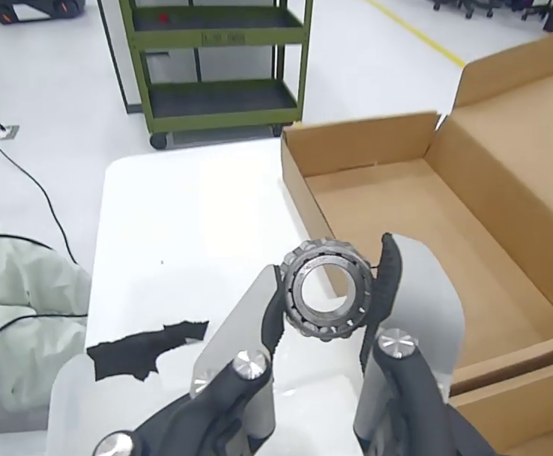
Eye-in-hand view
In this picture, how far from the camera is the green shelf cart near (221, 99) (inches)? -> about 63.9 inches
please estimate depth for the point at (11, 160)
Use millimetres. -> about 1530 millimetres
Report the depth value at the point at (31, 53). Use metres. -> about 2.333 metres
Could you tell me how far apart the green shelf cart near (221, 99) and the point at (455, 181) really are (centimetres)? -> about 136.4 centimetres
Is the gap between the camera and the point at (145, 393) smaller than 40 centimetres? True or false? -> true
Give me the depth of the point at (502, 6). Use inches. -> about 137.8 inches
